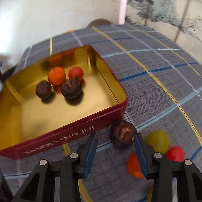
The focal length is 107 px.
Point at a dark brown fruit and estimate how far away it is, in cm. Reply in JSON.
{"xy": [123, 134], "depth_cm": 13.4}
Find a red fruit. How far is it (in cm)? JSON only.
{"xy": [76, 73], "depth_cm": 18.7}
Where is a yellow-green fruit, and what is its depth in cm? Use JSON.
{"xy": [158, 141], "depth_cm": 12.6}
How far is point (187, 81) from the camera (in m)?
0.245
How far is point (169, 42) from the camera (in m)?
0.398
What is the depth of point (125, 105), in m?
0.136
